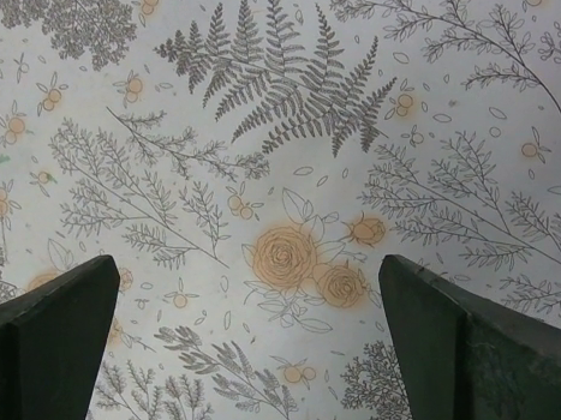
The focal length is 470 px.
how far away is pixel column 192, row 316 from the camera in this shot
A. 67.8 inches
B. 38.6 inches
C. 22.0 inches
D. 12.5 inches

D. 12.5 inches

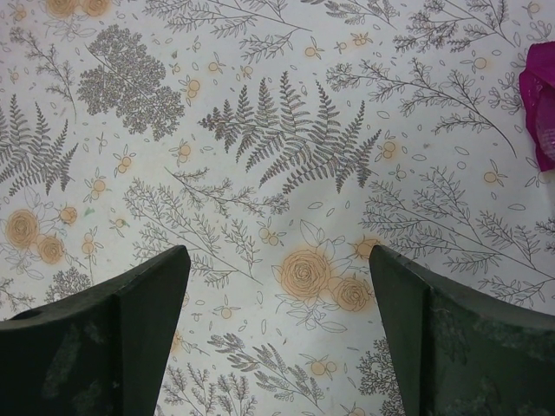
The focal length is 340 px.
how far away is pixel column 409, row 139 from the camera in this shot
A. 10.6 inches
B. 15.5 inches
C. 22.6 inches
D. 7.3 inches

A. 10.6 inches

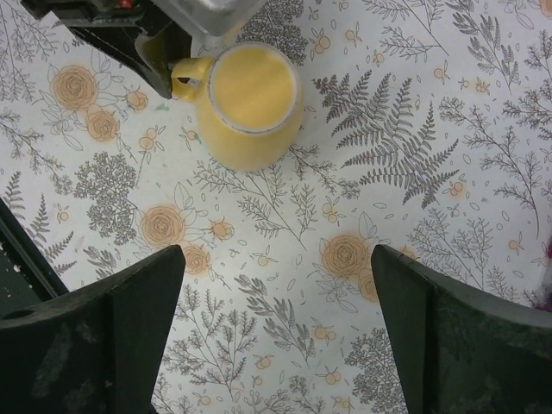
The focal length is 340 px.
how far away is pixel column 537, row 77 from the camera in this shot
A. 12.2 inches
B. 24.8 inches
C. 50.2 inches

A. 12.2 inches

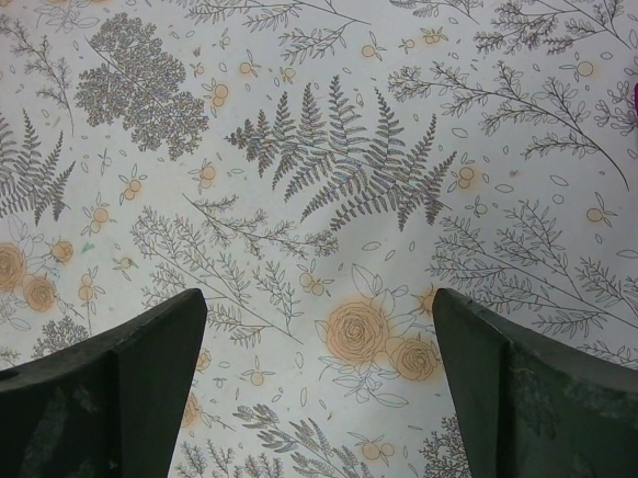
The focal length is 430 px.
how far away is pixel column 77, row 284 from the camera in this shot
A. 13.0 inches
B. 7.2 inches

A. 13.0 inches

